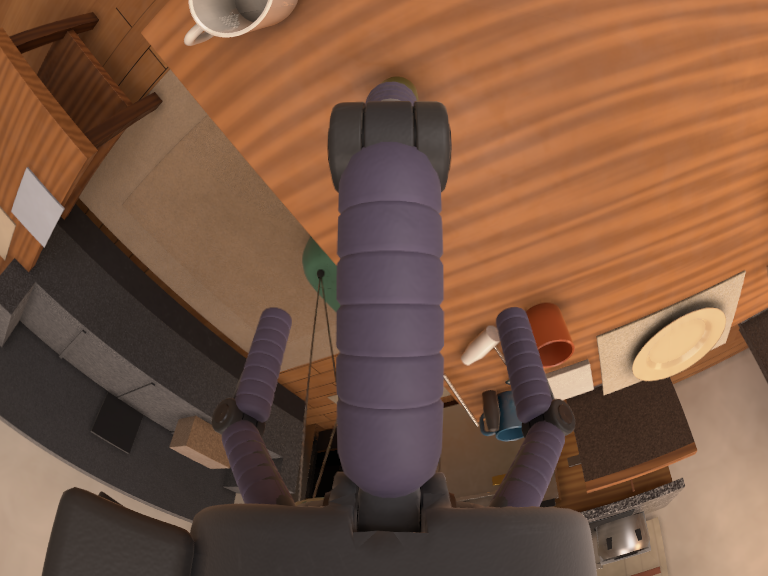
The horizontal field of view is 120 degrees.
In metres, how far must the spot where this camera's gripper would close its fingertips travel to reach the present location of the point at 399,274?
0.09

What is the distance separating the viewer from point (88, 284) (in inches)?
48.00

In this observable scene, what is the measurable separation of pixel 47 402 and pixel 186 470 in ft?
3.02

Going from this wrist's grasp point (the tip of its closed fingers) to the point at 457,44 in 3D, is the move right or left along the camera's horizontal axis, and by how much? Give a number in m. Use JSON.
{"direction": "right", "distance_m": 0.074}

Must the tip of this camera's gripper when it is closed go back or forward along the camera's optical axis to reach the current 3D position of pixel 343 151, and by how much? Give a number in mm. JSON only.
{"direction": "back", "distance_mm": 88}

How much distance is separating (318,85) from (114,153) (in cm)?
130.0

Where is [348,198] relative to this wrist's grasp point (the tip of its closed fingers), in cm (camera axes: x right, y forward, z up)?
(-0.8, -8.9, 0.2)

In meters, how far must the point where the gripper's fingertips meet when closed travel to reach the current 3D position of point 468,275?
0.43

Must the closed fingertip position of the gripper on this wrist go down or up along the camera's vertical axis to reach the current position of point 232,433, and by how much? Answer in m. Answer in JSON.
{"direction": "down", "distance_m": 0.058}

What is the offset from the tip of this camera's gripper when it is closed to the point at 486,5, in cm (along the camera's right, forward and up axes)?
(10.2, 15.6, 28.1)

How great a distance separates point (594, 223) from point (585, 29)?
273 millimetres

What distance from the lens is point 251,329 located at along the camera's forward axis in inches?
71.70

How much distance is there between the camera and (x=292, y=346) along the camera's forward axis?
74.87 inches

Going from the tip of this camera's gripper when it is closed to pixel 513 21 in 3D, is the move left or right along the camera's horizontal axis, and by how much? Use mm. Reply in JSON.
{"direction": "right", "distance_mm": 133}

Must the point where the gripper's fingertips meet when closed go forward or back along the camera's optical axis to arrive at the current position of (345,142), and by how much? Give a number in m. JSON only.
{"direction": "back", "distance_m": 0.088}

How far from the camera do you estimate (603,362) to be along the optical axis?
69.3 centimetres

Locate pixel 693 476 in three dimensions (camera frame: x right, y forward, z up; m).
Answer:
(2.173, 1.675, -1.323)

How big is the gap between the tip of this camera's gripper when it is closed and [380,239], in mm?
92

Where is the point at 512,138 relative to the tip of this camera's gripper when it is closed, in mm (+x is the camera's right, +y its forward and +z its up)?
(150, 261, 169)

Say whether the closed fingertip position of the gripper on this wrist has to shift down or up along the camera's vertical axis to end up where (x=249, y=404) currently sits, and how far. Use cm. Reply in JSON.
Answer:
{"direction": "down", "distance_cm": 4.9}
